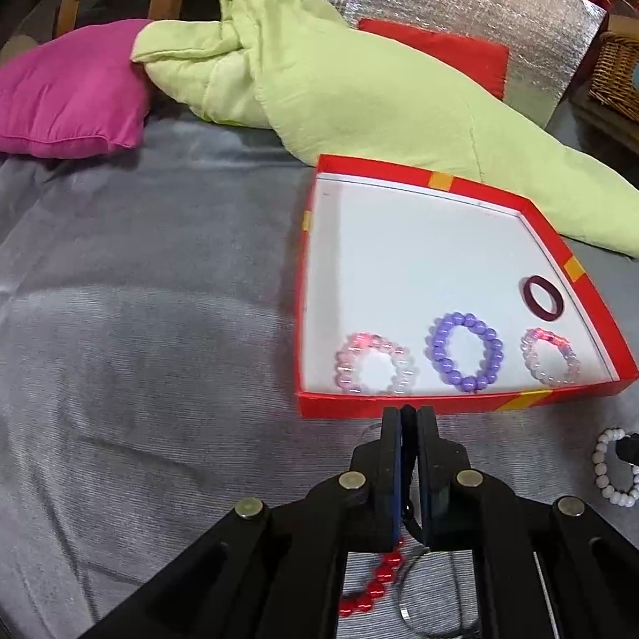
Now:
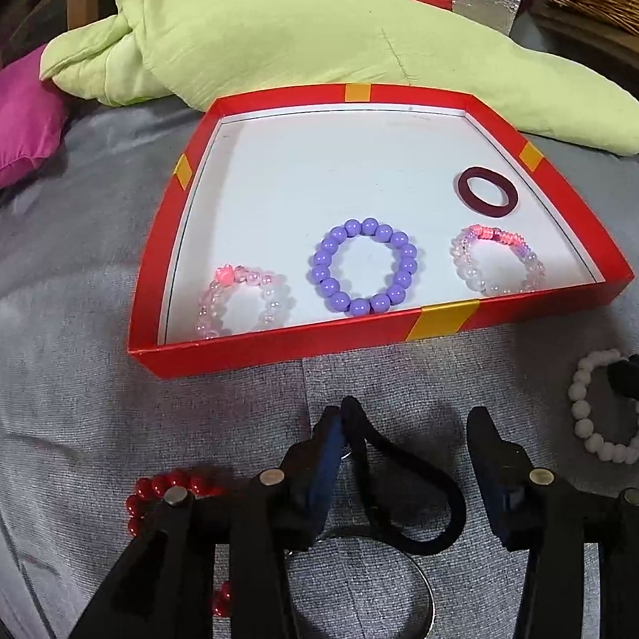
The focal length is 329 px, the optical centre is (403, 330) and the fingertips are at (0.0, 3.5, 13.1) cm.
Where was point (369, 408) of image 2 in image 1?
[472, 455]
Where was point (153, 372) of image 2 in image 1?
[301, 411]
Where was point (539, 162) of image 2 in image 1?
[580, 276]
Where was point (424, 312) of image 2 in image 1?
[519, 396]
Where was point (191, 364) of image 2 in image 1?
[341, 412]
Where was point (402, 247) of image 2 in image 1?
[492, 341]
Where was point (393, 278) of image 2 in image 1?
[487, 364]
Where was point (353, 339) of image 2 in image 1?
[463, 407]
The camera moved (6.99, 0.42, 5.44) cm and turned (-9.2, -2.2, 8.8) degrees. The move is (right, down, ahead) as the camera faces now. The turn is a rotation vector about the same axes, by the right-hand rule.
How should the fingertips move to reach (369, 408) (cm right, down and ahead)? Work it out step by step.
In image 1: (472, 455)
Lens distortion: small
With the camera's turn undone = (472, 455) rotated by (9.2, 2.2, -8.8) degrees = (496, 386)
Shift in x = 496 - 369 = 127 px
Pixels from centre = 496 - 403 = 93 px
Depth = (focal length · move right - pixels from centre · move ahead) / shift = (329 · 6.99 - 93 · 5.44) / 127 = (2299.71 - 505.92) / 127 = 1793.79 / 127 = 14.1 cm
Right of the camera = (x - centre x) · depth / focal length = (369 - 403) · 14.1 / 329 = -1.5 cm
Down from the camera = (y - centre y) · depth / focal length = (408 - 330) · 14.1 / 329 = 3.3 cm
Offset = (right, down, depth) - fingertips = (-1.5, 3.3, 14.1) - (0.0, 3.5, 13.1) = (-1.5, -0.2, 1.0) cm
If I closed now, would that point be between the fingertips? maybe
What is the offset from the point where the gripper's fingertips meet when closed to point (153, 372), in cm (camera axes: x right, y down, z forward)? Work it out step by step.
In image 1: (301, 411)
Lens distortion: too large to triangulate
Depth ≈ 11.4 cm
Right of the camera ≈ -11.1 cm
Down from the camera ≈ 1.8 cm
Offset = (right, down, depth) - fingertips = (-11.1, 1.8, 11.4) - (0.0, 3.5, 13.1) = (-11.1, -1.7, -1.7) cm
If I closed now, would that point be between the fingertips? no
